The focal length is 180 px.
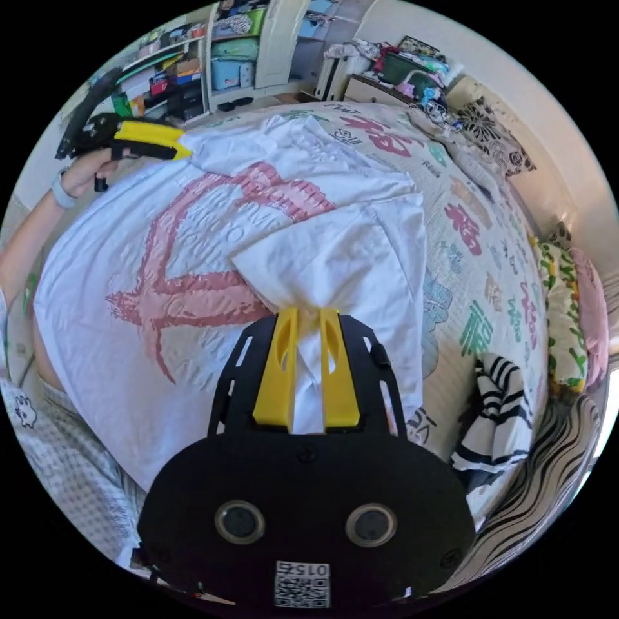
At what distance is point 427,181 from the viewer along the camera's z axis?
0.956 feet

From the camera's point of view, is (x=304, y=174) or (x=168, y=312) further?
(x=304, y=174)

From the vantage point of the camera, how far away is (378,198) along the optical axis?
0.24 metres

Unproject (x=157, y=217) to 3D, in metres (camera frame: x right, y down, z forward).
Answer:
(-0.214, -0.138, 0.181)

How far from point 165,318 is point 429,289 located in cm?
34.3

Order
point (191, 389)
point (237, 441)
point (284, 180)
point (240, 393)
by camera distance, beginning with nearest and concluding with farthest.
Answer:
point (237, 441) < point (240, 393) < point (191, 389) < point (284, 180)

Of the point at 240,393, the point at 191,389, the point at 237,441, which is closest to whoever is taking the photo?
the point at 237,441

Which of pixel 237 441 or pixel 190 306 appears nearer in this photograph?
pixel 237 441

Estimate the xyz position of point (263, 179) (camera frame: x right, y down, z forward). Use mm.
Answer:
(-64, -195, 213)

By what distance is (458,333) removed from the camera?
0.735 ft

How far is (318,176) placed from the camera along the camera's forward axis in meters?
0.23

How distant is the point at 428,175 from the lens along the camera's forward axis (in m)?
0.30

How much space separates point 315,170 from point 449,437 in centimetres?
47.0

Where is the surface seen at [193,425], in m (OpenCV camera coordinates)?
(-0.121, 0.117, 0.147)

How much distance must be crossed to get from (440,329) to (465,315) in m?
0.08

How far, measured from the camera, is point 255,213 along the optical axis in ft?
0.66

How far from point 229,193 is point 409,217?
10.95 inches

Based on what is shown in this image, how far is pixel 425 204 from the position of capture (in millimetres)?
268

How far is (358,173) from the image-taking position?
0.815ft

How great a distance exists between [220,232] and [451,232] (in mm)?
401

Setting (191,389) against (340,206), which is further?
(340,206)

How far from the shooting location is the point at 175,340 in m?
0.16

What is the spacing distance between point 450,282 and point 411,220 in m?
0.12
